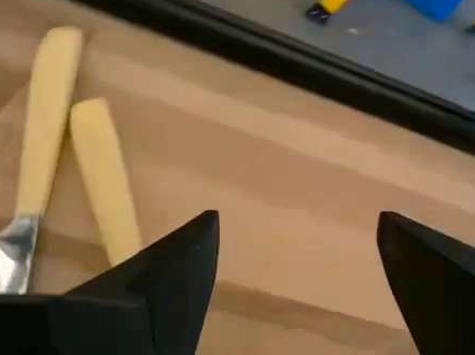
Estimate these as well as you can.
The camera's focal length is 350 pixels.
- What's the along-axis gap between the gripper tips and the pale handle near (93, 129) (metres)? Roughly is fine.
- 0.07 metres
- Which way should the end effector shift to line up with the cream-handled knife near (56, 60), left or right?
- Left
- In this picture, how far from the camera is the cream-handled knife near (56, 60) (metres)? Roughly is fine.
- 0.18 metres
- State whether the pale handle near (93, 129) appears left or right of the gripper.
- Left
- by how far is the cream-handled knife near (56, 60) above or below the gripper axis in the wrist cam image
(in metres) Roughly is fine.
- Up 0.04 metres
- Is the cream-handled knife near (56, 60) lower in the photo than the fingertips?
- No
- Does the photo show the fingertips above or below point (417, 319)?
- Above
